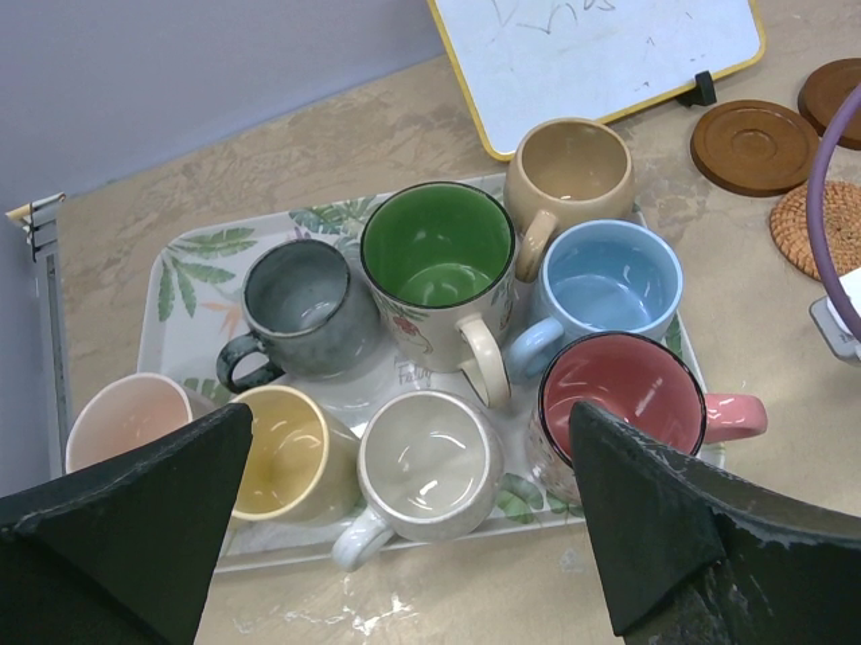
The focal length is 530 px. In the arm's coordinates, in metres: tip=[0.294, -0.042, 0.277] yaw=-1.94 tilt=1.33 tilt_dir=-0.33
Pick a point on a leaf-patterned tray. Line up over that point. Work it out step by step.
Leaf-patterned tray: at (190, 269)
Where the gripper would land: (459, 510)
Error right in the image: about -0.260 m
Error up in the image: about 0.236 m
Image right, in the arm's axes = (cos(yaw), sin(yaw)) = (cos(-1.94), sin(-1.94)) = (-0.361, -0.933)
Image up, in the arm's axes = (-sin(yaw), cos(yaw)) = (0.933, -0.361)
Move = error right * image right + error up * image up = -0.260 * (-0.361, -0.933) + 0.236 * (0.933, -0.361) = (0.314, 0.157) m
New position = tip + move = (0.294, -0.042) + (0.314, 0.157) = (0.608, 0.115) m
Length of the move = sqrt(0.314^2 + 0.157^2) = 0.351 m
Lined up to begin with (within 0.02 m)? 0.351 >= 0.02, so no
